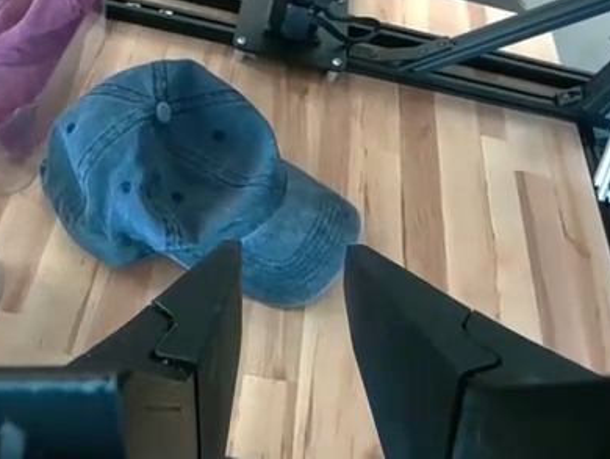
Which way, right or left, would the stitched brim near [294, 248] travel in the picture if someone kicked it straight away from the pink hat near [2, 2]? Right
If this photo were printed and then turned round through a full circle, which side would the pink hat near [2, 2] be on, right or left? Left
